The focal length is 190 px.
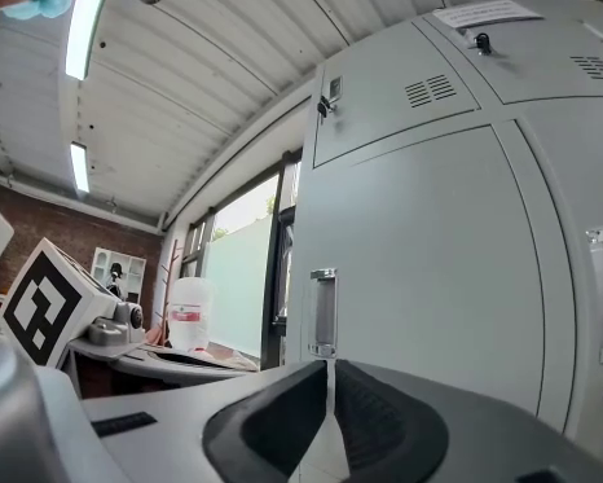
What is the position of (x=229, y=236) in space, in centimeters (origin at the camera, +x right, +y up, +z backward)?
(-86.0, 7.1, -232.2)

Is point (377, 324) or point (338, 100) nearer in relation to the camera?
point (377, 324)

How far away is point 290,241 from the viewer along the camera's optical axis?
155.3 centimetres

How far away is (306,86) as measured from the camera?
1295 mm

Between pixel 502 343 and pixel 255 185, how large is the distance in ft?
7.71

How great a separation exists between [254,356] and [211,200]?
2.22 metres

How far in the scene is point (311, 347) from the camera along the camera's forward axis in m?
0.22

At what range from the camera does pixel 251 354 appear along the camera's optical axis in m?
1.47

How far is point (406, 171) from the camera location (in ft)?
0.67

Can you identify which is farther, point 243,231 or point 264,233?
point 243,231

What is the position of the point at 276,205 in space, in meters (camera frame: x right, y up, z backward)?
(-0.209, 0.299, -1.624)

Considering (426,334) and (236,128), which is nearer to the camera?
(426,334)

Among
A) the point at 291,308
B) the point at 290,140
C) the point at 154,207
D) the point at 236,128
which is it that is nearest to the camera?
the point at 291,308

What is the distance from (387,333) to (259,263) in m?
1.63

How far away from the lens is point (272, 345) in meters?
1.25

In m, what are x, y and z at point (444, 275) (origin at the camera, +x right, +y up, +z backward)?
(0.128, -0.028, -0.145)

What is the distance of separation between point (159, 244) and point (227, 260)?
8.932 ft

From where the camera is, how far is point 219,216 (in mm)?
2851

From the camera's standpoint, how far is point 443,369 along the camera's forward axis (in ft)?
0.39

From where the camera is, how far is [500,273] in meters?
0.11

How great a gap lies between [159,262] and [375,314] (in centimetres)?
470.0

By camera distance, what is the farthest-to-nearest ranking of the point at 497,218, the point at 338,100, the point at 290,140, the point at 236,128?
the point at 236,128, the point at 290,140, the point at 338,100, the point at 497,218

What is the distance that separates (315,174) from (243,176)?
2152 mm
